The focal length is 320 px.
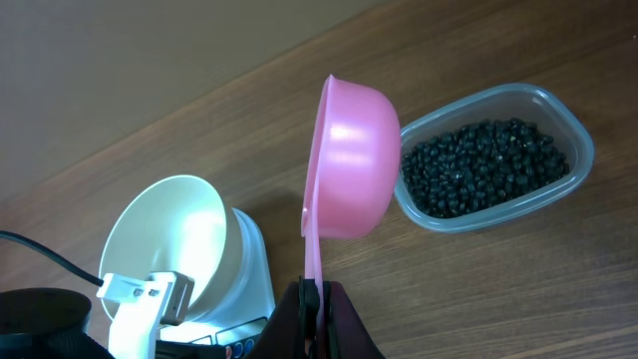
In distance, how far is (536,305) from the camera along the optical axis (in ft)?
0.937

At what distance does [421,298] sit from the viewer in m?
0.322

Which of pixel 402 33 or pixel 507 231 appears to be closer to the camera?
pixel 507 231

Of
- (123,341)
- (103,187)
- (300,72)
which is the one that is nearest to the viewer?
(123,341)

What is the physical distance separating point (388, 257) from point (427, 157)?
11.5 centimetres

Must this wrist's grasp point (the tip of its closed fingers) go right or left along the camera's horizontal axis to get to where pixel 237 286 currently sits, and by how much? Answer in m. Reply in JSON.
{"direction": "left", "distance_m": 0.086}

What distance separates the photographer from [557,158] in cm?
28.0

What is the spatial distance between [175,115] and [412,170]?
1.526 ft

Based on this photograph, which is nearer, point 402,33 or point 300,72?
point 402,33

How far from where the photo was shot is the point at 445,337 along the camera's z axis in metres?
0.301

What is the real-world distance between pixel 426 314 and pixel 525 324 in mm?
84

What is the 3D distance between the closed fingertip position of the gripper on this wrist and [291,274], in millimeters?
300

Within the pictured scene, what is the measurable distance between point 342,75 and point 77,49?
0.394 metres

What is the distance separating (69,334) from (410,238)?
29.7cm

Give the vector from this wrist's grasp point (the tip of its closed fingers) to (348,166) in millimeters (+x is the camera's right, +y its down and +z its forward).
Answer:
(11, -39, 13)

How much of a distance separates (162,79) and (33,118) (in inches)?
9.27

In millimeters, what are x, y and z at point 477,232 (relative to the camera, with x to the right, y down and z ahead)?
(165, 55, 329)

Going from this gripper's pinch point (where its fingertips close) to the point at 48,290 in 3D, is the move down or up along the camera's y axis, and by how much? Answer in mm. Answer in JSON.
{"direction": "down", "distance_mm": 38}

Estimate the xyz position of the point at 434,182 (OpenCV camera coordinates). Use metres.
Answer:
(0.116, 0.004, 0.316)

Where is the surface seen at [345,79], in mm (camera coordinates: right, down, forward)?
(45, -150, 484)

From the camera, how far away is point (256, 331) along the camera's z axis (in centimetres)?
34.7

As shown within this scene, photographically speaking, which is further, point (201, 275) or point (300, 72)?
point (300, 72)

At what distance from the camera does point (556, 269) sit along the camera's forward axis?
0.291m

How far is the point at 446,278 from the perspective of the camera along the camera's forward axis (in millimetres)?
322

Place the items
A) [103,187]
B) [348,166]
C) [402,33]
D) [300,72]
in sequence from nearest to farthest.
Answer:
1. [348,166]
2. [402,33]
3. [300,72]
4. [103,187]

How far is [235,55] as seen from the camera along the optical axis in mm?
541

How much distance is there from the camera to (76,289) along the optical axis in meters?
0.506
